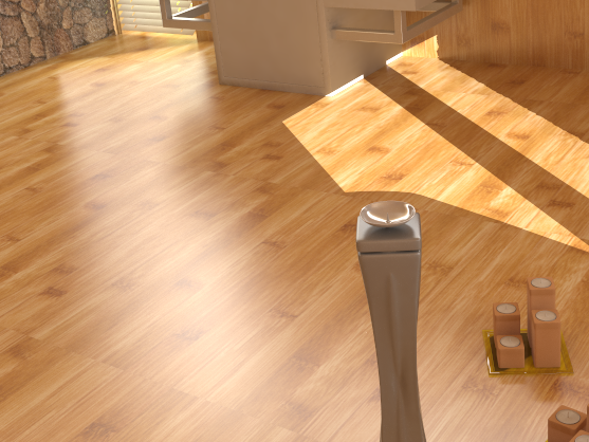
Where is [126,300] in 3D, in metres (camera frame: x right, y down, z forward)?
(-0.36, 0.17, 1.99)

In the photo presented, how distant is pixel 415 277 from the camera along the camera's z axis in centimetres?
115

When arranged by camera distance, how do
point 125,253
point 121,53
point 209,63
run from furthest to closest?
point 121,53
point 209,63
point 125,253

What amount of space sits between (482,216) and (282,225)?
1.54 feet

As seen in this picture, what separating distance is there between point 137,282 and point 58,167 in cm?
84

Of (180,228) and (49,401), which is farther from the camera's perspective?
(180,228)

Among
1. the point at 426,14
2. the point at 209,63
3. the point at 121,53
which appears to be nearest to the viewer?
the point at 426,14

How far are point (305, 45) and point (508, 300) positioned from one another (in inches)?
58.5

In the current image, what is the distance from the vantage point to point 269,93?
126 inches

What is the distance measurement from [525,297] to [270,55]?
1.60 m

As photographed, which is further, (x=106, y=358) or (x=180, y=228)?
(x=180, y=228)

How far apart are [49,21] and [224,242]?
6.88 ft

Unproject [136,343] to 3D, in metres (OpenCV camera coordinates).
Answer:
(-0.31, 0.24, 1.84)

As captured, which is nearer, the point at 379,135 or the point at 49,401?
the point at 49,401

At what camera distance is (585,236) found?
2057 mm

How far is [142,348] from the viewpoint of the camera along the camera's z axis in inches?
71.7

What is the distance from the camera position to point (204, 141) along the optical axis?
2.84m

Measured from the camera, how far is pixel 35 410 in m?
1.67

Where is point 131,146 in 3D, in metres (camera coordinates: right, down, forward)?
(-0.50, -0.23, 2.86)

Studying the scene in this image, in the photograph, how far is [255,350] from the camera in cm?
178

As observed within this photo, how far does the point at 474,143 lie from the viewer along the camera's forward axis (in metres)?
2.61

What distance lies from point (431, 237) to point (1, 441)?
102 centimetres

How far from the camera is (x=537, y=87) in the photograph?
2.99 meters
